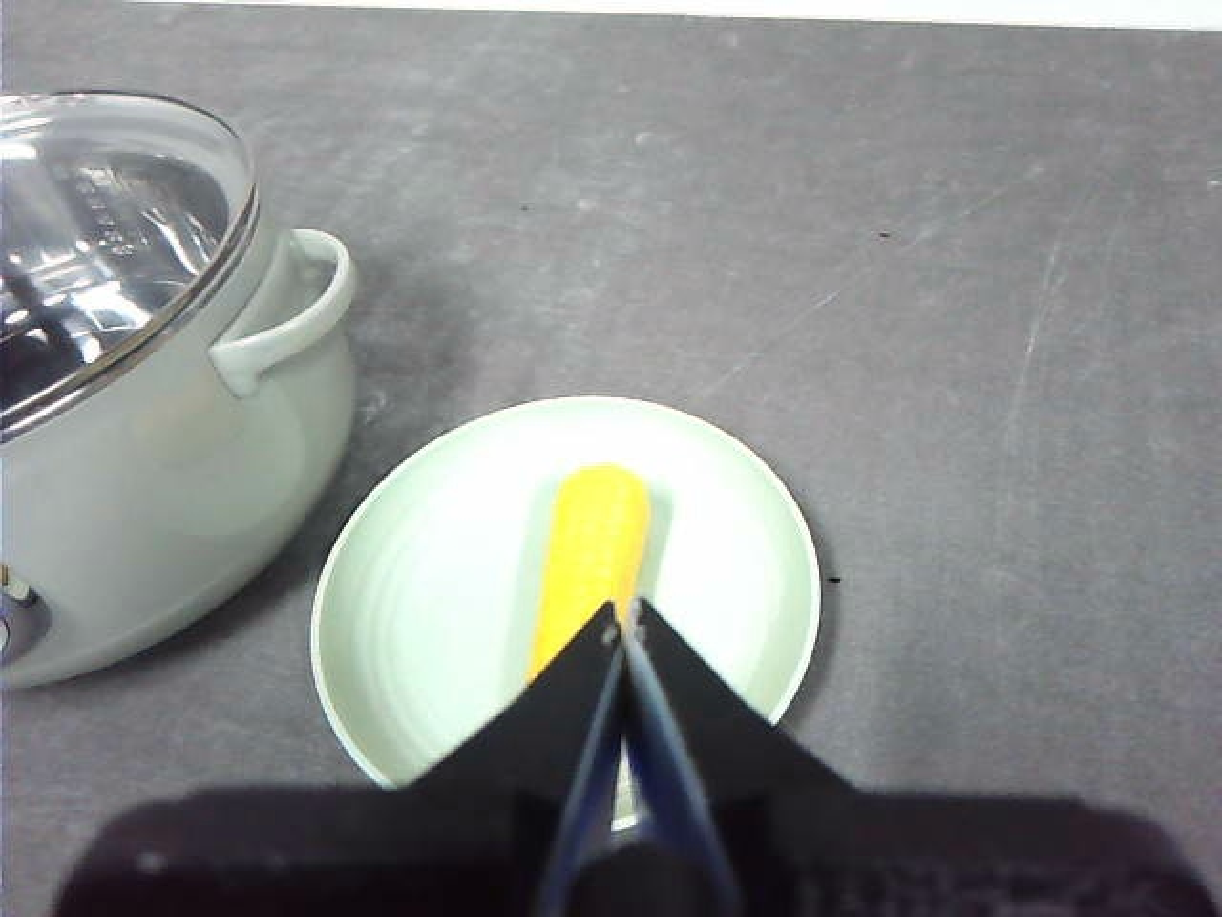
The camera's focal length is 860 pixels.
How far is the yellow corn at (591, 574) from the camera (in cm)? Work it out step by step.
True size: about 3.5 cm
Endpoints: (546, 568), (634, 581)
Size in the image = sqrt((634 - 546)^2 + (581 - 568)^2) = 89 px
Distance from the camera = focal length * true size / size in the image = 860 * 3.5 / 89 = 33.8 cm
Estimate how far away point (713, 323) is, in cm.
47.5
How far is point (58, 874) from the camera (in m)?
0.309
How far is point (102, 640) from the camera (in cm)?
32.2
